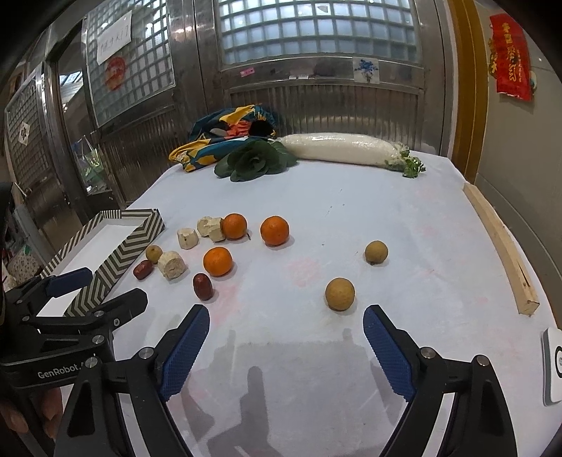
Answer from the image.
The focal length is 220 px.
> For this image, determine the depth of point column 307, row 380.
Roughly 13.9 centimetres from the viewpoint.
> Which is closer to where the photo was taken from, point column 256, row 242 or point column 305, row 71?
Point column 256, row 242, I think.
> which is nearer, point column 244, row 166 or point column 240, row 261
I'd say point column 240, row 261.
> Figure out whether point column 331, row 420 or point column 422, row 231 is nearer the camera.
It looks like point column 331, row 420 is nearer.
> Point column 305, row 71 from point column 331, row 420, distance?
Best guess: 73.5 centimetres.
